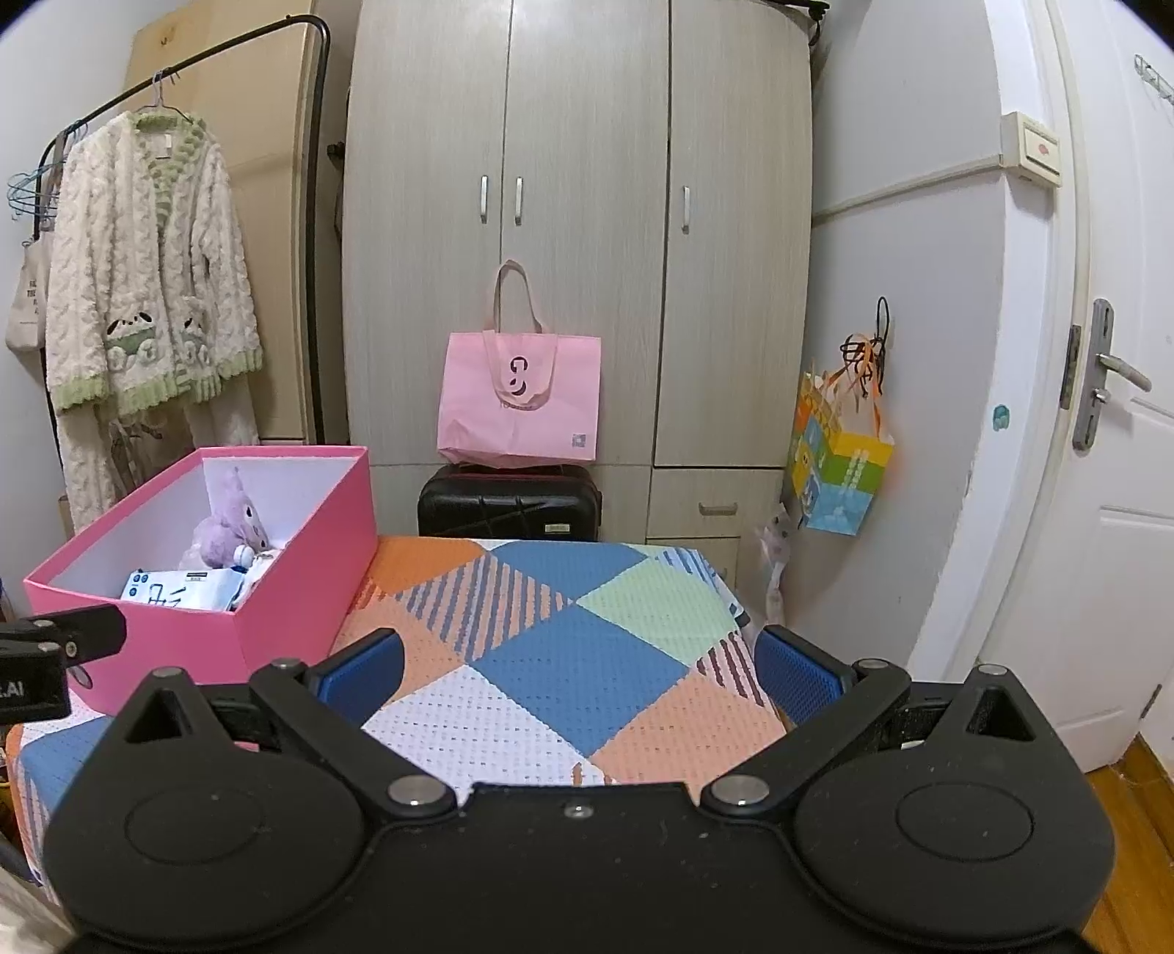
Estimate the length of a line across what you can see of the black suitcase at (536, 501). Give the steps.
True size ≈ 35.8 cm
Endpoints: (418, 498), (601, 503)
Size in pixels = √((601 − 418)² + (503 − 498)²) = 183 px
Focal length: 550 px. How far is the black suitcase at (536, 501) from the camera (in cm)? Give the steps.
Distance = focal length × true size / size in pixels = 550 × 35.8 / 183 = 107.6 cm
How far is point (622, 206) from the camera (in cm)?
102.8
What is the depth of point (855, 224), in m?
0.916
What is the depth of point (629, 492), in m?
1.290
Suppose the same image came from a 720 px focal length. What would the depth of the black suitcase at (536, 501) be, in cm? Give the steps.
Distance = focal length × true size / size in pixels = 720 × 35.8 / 183 = 140.9 cm
